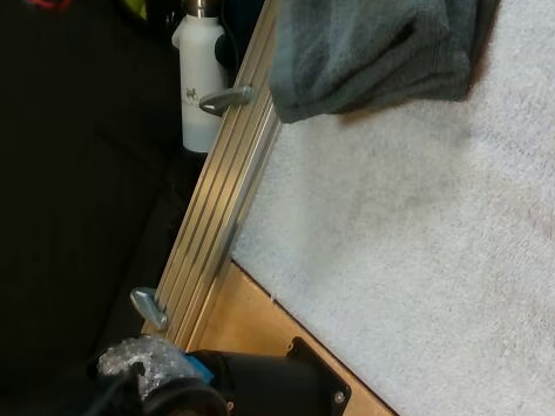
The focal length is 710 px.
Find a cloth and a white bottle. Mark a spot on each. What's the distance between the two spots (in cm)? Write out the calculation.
Cloth: pixel (384, 24), depth ≈ 45.7 cm
White bottle: pixel (196, 33), depth ≈ 115.1 cm
Difference across the image ≈ 31.9 cm
Depth difference = 115.1 - 45.7 = 69.4 cm
Distance = sqrt(difference across the image^2 + depth difference^2) = sqrt(31.9^2 + 69.4^2) = 76.4 cm
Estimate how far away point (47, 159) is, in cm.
119.5
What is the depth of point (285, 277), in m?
0.60
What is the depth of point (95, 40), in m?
1.19
